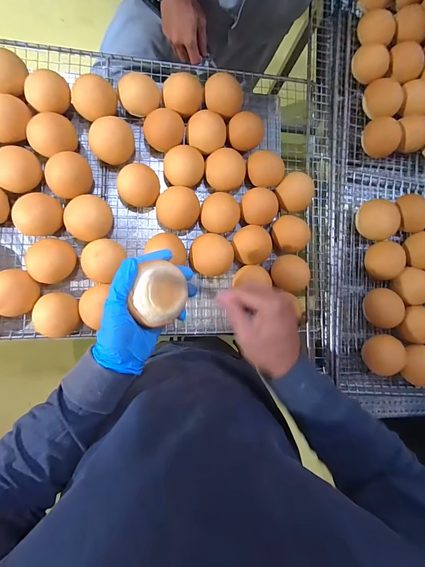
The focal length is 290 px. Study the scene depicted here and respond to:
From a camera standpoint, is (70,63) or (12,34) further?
(12,34)

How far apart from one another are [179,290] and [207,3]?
57.8 centimetres

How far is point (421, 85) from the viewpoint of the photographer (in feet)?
1.84

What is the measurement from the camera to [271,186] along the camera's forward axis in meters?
0.54

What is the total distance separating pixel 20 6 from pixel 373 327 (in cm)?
184.3

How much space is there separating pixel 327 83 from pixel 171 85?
345 millimetres

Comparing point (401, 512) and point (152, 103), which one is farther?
point (152, 103)

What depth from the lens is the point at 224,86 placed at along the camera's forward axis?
20.47 inches

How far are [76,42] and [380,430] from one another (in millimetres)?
1865

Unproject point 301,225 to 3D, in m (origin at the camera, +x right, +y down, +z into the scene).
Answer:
(0.164, -0.110, 0.529)

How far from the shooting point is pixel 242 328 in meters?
0.34

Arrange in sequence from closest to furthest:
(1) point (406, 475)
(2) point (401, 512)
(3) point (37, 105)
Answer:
1. (2) point (401, 512)
2. (1) point (406, 475)
3. (3) point (37, 105)

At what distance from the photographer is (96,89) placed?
1.582 feet

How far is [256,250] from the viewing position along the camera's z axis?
1.716 feet

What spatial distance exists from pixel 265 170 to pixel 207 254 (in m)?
0.19

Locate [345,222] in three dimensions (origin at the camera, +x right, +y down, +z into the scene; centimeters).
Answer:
(26.8, -12.5, 58.2)

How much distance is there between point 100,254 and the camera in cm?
47.2

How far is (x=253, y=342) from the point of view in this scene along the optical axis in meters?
0.33

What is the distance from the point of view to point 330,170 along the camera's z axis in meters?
0.59

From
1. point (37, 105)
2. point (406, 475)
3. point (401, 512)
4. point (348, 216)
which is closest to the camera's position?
point (401, 512)

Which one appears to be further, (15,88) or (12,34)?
(12,34)

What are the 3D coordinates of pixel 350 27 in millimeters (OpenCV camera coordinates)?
(296, -552, 586)

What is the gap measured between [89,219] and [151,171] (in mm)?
139
